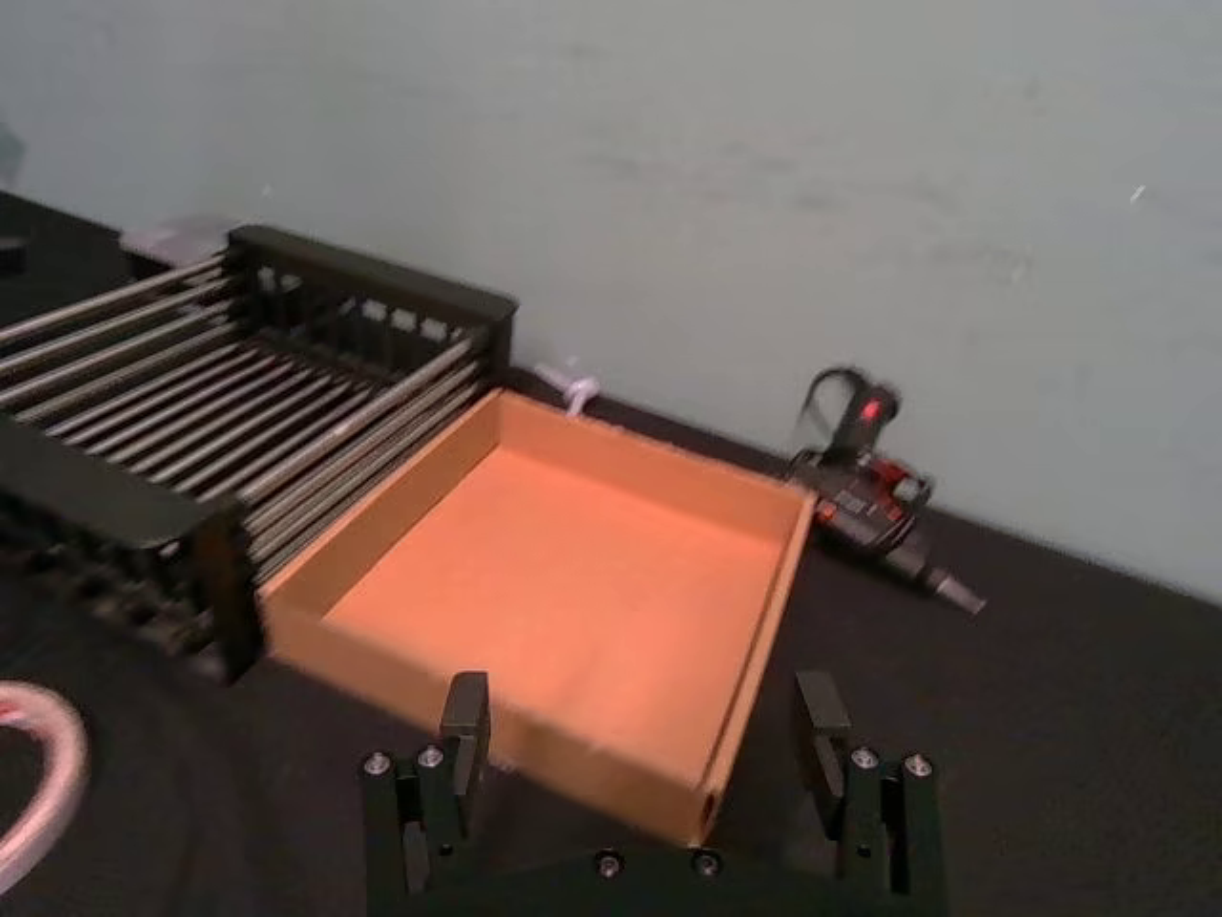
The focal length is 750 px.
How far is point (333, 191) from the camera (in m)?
0.585
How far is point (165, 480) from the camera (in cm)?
39.7
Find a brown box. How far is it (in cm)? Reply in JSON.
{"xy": [579, 558], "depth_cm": 40.2}
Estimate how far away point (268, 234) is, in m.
0.500
